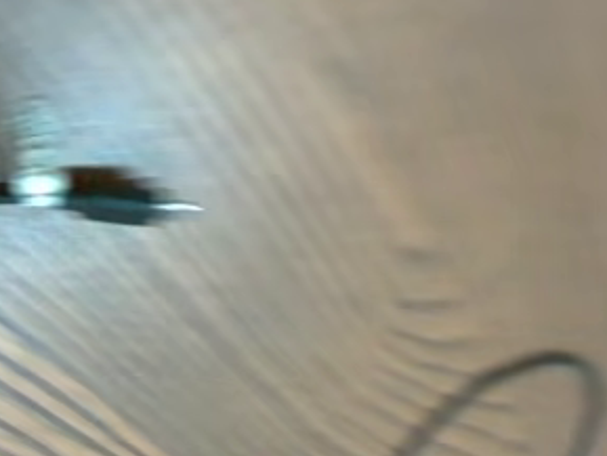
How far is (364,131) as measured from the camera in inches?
8.99

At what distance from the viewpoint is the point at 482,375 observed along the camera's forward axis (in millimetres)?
324

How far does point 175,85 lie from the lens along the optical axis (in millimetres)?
180

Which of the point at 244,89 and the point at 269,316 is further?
the point at 269,316

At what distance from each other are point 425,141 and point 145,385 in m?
0.13

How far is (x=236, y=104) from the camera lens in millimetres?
194

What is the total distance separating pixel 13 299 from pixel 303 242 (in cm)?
9.5

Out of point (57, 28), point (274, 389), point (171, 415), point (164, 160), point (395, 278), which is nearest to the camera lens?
point (57, 28)

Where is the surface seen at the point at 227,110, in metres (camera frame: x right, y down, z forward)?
(-0.022, -0.033, 0.193)

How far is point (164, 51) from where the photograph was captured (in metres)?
0.18

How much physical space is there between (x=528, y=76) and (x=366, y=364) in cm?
12.6

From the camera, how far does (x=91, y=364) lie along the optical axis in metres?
0.19

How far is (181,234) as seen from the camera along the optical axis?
196mm

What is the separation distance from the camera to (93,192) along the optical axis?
6.85 inches

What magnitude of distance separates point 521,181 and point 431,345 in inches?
3.03

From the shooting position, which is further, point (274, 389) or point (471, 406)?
point (471, 406)

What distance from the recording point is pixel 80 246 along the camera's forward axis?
0.579 ft

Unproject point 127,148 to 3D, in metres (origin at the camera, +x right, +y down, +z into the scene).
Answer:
(-0.046, -0.021, 0.177)

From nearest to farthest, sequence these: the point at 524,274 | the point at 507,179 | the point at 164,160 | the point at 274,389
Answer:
the point at 164,160 → the point at 274,389 → the point at 507,179 → the point at 524,274

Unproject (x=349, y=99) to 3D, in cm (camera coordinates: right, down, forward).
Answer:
(1.4, -4.0, 22.0)

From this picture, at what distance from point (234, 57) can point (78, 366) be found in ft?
0.32

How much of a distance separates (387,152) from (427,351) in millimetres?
96
